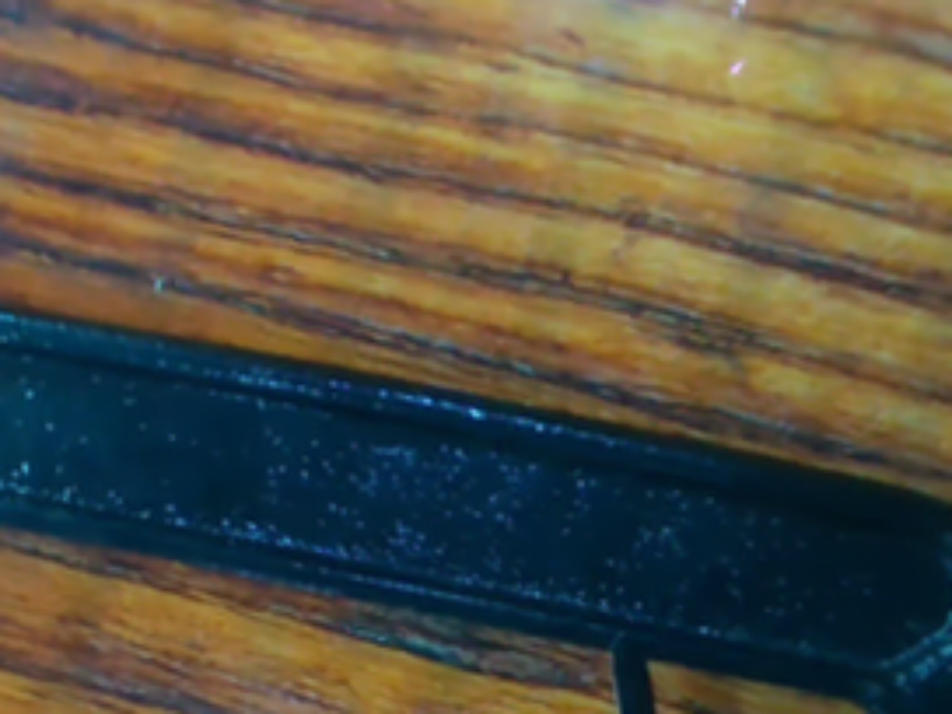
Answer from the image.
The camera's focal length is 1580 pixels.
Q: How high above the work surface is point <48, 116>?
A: Its height is 0.0 inches.
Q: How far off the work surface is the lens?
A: It's 13.2 inches up.
